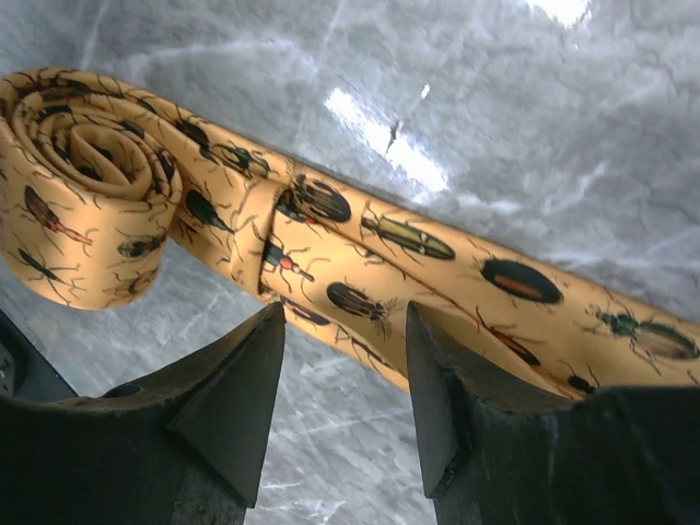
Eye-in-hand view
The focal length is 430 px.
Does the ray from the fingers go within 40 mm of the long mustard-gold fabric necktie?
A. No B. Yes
A
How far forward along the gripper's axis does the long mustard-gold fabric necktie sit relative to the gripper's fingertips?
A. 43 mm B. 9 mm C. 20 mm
A
